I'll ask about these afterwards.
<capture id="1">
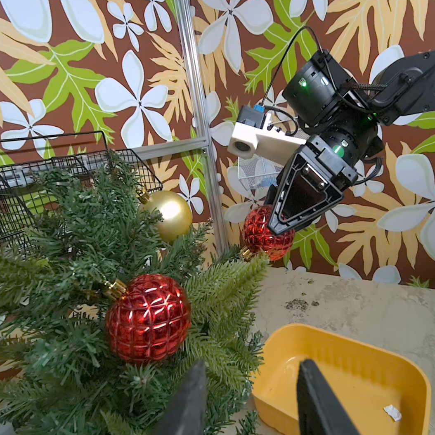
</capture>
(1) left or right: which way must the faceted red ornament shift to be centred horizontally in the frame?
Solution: right
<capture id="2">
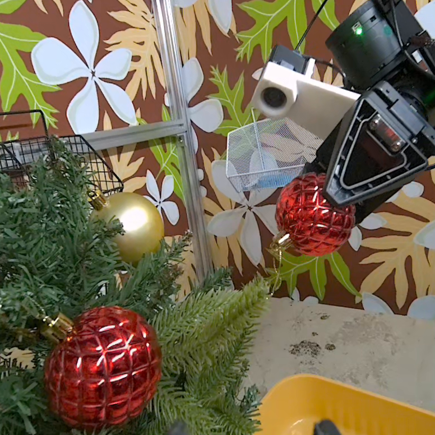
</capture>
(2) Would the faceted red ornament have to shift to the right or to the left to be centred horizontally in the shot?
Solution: right
